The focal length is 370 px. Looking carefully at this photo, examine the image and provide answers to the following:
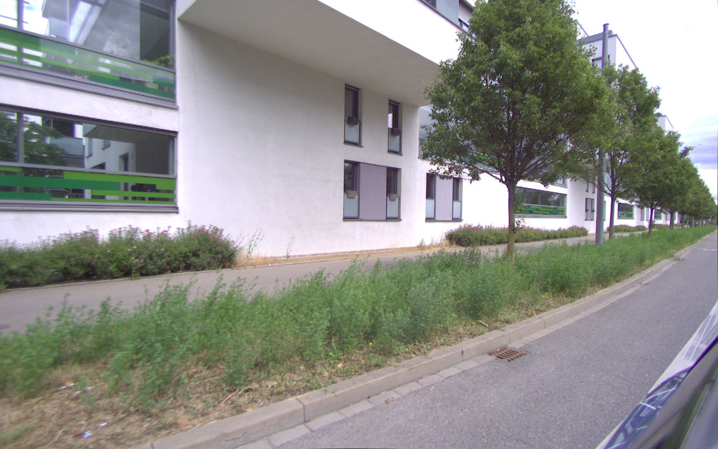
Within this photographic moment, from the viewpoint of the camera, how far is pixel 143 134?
11462 mm

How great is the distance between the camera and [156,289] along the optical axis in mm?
7109

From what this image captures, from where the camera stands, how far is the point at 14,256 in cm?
668

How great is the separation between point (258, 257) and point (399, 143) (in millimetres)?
8908

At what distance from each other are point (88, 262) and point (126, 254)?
67 centimetres

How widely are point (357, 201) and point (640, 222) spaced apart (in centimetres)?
6383

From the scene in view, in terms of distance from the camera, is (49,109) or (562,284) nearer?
(562,284)

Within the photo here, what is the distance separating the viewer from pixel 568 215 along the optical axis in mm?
33803

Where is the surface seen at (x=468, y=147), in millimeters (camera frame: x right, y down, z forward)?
(2980, -1821, 9719)

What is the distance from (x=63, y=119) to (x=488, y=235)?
18.0 metres

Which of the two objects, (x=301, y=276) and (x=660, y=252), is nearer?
(x=301, y=276)

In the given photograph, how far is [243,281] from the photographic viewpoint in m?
8.16

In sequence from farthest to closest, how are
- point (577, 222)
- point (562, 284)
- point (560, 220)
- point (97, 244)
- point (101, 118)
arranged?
point (577, 222), point (560, 220), point (101, 118), point (97, 244), point (562, 284)

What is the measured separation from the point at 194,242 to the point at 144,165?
596cm

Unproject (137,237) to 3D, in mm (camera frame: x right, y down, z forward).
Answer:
(-5431, 417, 9317)

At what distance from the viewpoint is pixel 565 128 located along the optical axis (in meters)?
7.63

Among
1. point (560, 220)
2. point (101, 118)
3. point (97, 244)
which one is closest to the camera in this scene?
point (97, 244)

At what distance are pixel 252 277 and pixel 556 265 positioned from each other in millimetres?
6427

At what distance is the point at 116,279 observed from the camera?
25.4 feet

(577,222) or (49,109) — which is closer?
(49,109)

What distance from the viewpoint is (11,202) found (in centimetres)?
777

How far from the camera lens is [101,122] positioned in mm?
8862

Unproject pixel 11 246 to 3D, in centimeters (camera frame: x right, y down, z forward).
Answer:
(-707, 52, 767)
